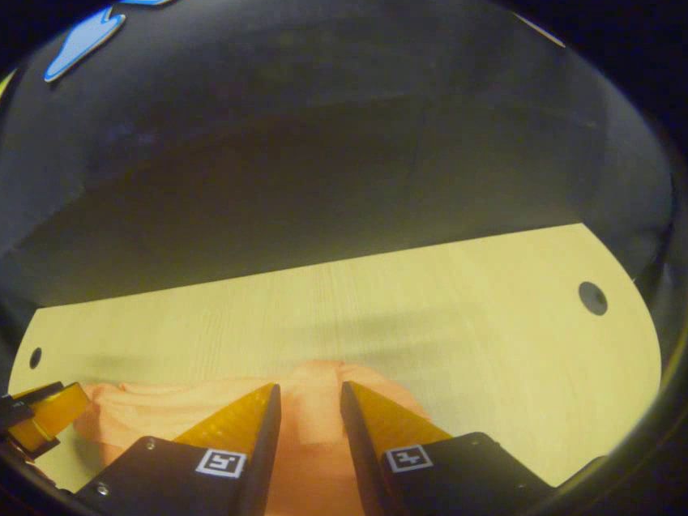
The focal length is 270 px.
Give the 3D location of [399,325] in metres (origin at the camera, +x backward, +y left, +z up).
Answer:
(-0.264, -0.061, -0.080)

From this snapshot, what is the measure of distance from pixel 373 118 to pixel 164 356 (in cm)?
37.7

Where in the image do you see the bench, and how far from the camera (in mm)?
(436, 317), 265 mm

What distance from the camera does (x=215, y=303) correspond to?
0.311 metres

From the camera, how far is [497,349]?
0.721ft

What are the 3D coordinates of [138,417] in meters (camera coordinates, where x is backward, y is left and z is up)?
(-0.152, 0.205, -0.185)

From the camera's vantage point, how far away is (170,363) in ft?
0.769

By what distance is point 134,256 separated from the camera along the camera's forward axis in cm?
28.1

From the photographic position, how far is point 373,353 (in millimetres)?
239

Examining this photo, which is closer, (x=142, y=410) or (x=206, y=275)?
(x=142, y=410)

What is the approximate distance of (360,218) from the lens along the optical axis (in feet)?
0.963

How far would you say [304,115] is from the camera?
195mm

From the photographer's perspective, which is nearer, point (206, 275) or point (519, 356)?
point (519, 356)

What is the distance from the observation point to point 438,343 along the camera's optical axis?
0.785ft

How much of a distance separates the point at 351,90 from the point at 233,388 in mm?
325

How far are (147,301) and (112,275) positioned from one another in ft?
0.281

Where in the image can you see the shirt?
(153, 408)

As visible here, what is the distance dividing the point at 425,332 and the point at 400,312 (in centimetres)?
3.9
